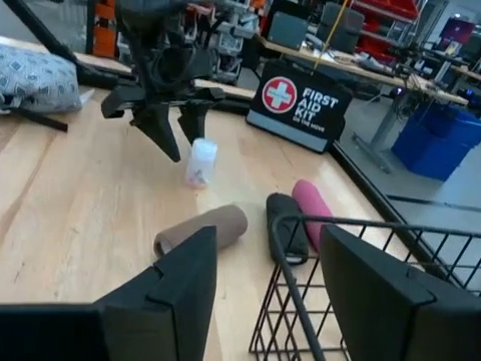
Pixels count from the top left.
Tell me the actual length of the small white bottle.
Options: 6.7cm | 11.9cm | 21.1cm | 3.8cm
6.7cm

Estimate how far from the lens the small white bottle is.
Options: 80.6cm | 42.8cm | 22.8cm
42.8cm

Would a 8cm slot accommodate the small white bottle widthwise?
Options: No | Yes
Yes

